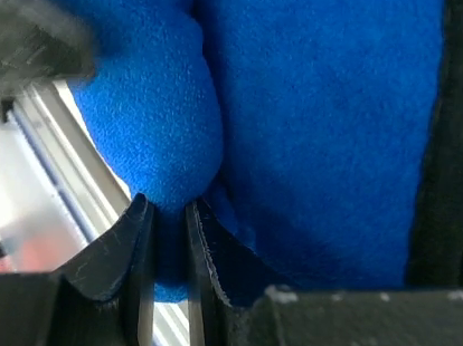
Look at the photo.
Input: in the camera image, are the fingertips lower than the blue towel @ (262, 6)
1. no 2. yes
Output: 2.
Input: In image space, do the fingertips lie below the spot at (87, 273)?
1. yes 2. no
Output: 2.
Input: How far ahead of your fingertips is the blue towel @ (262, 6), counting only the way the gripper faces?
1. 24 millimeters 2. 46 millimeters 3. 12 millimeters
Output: 3.
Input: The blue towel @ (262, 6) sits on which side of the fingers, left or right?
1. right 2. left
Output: 1.
